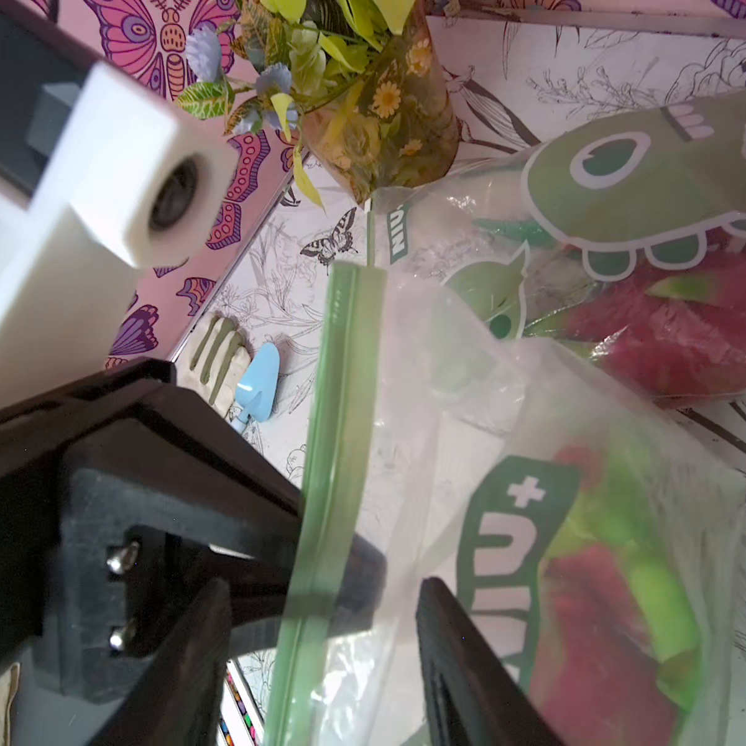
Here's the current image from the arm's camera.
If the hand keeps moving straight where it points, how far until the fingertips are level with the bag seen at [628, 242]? 197 millimeters
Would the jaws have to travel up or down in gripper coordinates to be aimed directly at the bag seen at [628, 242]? Up
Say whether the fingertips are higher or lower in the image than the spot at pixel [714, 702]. Higher
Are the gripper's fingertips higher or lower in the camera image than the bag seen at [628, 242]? Lower
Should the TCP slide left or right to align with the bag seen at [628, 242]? Right
